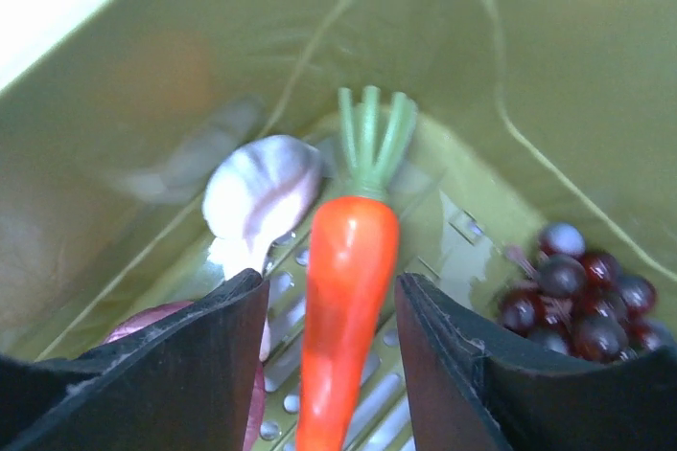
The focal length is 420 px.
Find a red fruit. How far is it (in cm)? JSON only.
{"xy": [600, 263], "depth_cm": 19.6}
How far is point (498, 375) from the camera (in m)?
0.060
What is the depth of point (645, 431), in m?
0.037
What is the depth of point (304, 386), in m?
0.188
